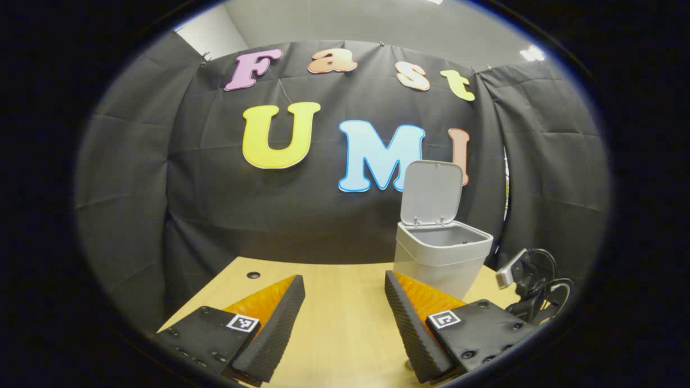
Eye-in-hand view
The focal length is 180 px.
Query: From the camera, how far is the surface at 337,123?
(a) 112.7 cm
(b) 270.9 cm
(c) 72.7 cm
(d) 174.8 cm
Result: (c)
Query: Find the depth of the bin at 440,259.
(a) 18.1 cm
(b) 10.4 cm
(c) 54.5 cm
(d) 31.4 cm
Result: (d)
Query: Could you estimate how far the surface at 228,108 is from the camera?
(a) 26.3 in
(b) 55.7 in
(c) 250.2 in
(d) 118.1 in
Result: (a)
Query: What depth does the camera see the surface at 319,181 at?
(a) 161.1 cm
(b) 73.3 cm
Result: (b)
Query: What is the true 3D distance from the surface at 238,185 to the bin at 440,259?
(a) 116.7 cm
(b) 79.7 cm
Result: (b)
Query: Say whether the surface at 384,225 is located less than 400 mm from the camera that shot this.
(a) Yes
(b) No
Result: (b)
